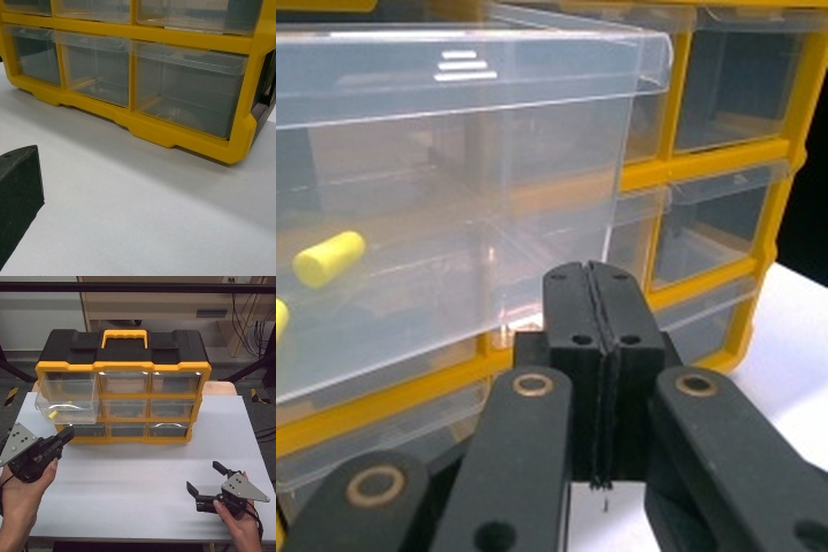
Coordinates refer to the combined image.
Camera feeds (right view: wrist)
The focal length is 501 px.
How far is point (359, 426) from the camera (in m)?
0.250
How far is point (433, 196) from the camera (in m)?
0.116
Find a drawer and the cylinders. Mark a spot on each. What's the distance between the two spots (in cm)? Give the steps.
Drawer: at (391, 173), depth ~ 10.7 cm
Cylinders: at (327, 256), depth ~ 10.7 cm
Gap across the image ~ 2.3 cm
Depth gap = 10.7 - 10.7 = 0.0 cm
Distance = sqrt(gap across the image**2 + depth gap**2) = sqrt(2.3**2 + 0.0**2) = 2.3 cm
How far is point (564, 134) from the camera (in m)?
0.128
